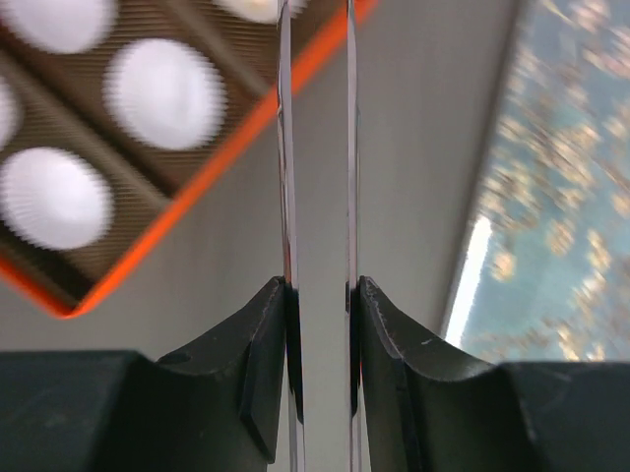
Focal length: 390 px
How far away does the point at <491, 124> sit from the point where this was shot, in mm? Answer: 311
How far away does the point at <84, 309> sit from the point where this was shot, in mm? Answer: 267
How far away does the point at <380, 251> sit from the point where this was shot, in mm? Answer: 330
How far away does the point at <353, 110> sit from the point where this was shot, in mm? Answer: 305
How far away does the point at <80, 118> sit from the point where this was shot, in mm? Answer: 258
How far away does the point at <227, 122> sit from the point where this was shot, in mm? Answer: 273
